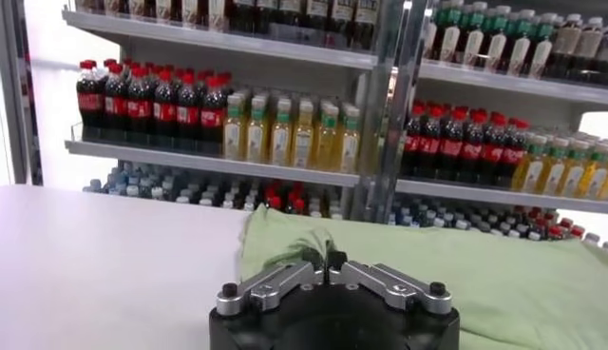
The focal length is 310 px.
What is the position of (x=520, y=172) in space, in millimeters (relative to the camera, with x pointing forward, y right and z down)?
(1050, 724, -18)

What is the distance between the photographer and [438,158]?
3.360 feet

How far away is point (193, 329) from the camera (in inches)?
9.52

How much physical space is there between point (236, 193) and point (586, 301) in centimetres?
95.4

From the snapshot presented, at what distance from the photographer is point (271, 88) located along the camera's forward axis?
4.033 ft

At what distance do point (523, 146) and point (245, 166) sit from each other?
0.906 meters

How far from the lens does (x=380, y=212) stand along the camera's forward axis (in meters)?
0.907

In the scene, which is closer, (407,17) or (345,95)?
(407,17)

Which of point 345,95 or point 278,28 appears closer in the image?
point 278,28

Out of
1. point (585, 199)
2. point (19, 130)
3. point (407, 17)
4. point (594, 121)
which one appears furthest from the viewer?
point (19, 130)

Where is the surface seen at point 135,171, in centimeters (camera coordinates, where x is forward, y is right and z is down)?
(117.9, -65.2, -2.4)

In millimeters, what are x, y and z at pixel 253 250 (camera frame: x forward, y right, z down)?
(357, -61, 83)

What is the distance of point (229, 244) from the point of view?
0.366 metres

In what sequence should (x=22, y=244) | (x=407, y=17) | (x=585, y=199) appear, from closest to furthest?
(x=22, y=244)
(x=407, y=17)
(x=585, y=199)

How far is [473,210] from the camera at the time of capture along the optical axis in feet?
4.182

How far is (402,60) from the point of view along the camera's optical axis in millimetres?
804

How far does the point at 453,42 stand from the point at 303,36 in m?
0.458

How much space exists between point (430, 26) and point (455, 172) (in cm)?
46.6

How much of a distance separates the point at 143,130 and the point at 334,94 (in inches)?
28.28

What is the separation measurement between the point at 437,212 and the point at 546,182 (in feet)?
1.184

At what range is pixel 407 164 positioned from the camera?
1.018 metres

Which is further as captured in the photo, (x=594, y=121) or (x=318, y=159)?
(x=594, y=121)

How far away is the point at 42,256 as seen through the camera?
0.973 ft
